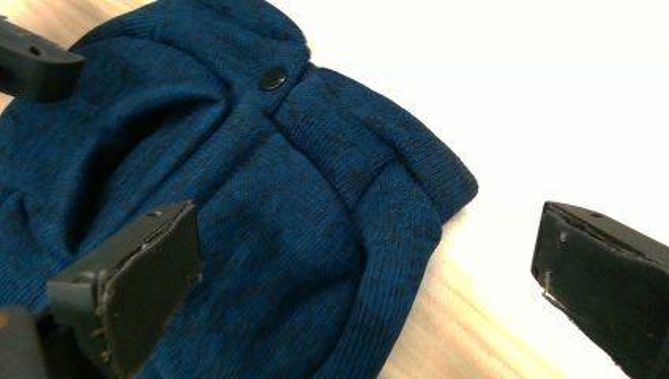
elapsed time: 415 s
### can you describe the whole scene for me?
a dark blue knit garment with a dark round button or snap lies bunched up on a light wood-look surface. black gripper fingers poke in from the left and right edges. the upper right of the view is washed out to bright white.

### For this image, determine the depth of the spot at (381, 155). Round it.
Close to 12 cm.

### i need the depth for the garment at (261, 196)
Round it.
I'd say 12 cm.

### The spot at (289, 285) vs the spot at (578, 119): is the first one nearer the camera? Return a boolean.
true

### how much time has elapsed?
415 seconds

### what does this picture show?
it's a close-up from a gripper camera of a folded blue piece of clothing on a pale wooden-looking surface, with black gripper parts at the edges.

